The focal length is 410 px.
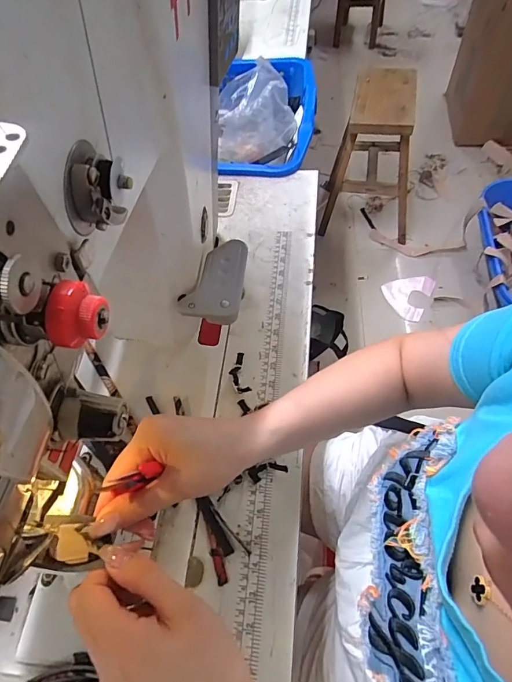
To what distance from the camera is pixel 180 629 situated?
238 mm

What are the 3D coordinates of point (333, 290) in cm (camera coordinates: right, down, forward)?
(29.4, -19.3, 155.6)

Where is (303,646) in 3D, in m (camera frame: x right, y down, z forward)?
(0.061, 0.388, 0.520)

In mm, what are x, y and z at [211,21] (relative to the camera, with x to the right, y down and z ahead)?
(-39, -278, 356)

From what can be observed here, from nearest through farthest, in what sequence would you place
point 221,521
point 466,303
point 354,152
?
point 221,521, point 466,303, point 354,152

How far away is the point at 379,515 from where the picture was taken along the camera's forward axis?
0.331 meters

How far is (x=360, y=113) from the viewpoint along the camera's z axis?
1301 millimetres

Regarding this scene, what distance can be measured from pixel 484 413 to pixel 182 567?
0.319 m

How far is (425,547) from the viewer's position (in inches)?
10.85

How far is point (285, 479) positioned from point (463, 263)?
4.597 ft

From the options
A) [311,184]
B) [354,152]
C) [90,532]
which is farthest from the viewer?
[354,152]

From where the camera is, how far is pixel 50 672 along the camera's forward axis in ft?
1.178

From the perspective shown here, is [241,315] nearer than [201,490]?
No

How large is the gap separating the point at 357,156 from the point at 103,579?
5.726 feet

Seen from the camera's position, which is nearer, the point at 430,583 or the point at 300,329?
the point at 430,583

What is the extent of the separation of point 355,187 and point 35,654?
1540 millimetres

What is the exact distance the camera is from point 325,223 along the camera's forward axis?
5.378ft

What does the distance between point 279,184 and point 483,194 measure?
114.2 cm

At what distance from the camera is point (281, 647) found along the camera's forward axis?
380 millimetres

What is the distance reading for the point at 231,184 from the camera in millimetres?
702

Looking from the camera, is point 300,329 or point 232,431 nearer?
point 232,431

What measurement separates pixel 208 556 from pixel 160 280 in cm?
29.3

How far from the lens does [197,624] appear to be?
9.55 inches
